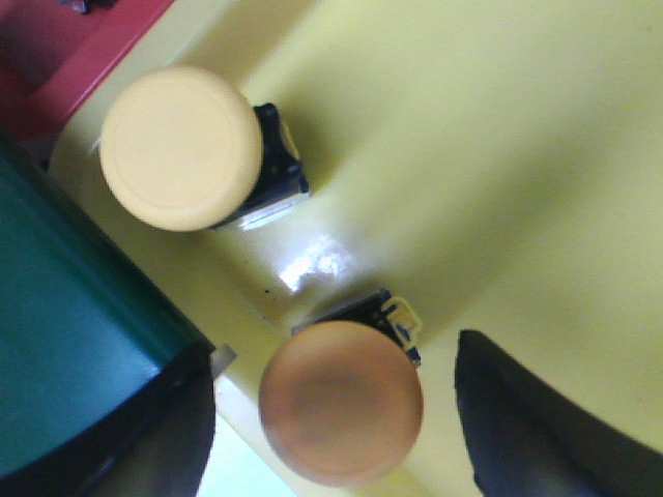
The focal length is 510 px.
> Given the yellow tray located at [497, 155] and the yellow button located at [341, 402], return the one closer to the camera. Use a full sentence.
Of the yellow tray located at [497, 155] and the yellow button located at [341, 402], the one in front from the camera's view is the yellow button.
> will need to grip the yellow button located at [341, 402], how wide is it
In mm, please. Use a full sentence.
The true width of the yellow button located at [341, 402] is 38 mm.
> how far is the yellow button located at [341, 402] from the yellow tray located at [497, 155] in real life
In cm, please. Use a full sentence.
A straight line from the yellow tray located at [497, 155] to the yellow button located at [341, 402] would be 11.6 cm long.
